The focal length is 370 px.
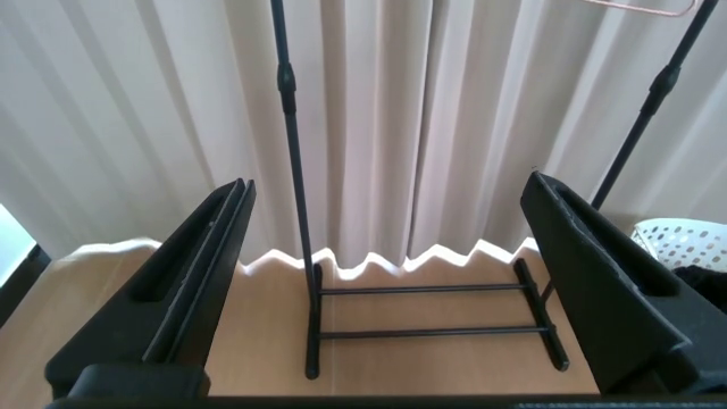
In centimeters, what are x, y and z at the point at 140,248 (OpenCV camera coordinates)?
(-82.4, 17.3, 138.8)

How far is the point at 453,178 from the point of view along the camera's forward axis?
1.197 m

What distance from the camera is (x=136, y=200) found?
4.006 ft

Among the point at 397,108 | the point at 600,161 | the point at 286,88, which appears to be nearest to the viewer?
the point at 286,88

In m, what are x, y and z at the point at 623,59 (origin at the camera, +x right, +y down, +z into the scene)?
(0.681, -0.369, 0.968)

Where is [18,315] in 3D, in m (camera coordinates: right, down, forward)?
(-1.158, 0.386, 1.254)

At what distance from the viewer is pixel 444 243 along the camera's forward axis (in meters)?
1.411

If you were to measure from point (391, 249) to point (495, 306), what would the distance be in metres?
0.405

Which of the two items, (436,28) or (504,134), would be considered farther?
(504,134)

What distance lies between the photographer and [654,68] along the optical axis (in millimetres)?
960

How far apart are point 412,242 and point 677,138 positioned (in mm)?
850

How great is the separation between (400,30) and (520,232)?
0.838 metres

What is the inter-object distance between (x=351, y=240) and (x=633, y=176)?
94.5 cm

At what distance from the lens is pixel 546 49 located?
3.080 ft

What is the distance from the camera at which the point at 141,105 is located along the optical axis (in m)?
0.976

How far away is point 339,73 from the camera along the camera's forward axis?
91.2cm

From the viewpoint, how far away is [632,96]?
3.340ft

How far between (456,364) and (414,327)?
16.7 cm

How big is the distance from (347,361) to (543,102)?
37.10 inches

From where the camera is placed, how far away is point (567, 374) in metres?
1.099

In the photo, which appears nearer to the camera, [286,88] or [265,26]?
[286,88]

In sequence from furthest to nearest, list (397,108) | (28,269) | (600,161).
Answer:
(28,269)
(600,161)
(397,108)

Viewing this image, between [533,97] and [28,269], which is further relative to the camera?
[28,269]
